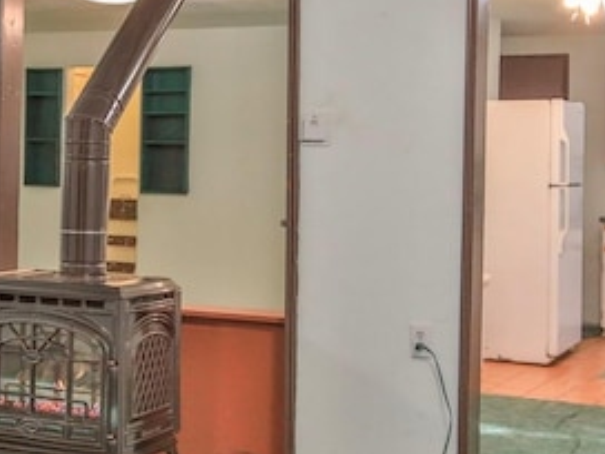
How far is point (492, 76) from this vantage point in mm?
8325

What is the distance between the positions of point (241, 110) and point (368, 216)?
16.6 feet

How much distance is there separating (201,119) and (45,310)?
17.6 ft

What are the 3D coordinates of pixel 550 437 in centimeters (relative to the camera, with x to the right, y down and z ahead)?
(107, 91, 521)

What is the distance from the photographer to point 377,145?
12.8ft

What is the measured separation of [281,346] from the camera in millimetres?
4314

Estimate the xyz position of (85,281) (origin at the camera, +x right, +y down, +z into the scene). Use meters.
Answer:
(-0.69, 0.17, 3.75)

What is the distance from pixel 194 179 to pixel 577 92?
2.93 m

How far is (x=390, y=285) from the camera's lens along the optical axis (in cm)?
389

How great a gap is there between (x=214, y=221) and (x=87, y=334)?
5.42 m

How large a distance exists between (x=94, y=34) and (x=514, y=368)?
167 inches

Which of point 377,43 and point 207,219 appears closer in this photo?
point 377,43

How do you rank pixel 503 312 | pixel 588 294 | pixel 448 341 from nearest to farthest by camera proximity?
pixel 448 341
pixel 503 312
pixel 588 294

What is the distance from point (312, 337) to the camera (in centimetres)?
399

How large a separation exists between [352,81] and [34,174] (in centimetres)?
610

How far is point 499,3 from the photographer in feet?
24.6

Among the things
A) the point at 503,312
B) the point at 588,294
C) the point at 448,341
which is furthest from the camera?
the point at 588,294

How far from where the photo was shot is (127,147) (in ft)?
31.5

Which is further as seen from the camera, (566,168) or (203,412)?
(566,168)

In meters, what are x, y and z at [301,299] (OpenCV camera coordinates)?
(0.00, 0.24, 4.01)

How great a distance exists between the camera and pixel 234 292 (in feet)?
29.9

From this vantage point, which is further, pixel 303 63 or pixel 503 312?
pixel 503 312

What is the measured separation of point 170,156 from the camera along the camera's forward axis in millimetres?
9240
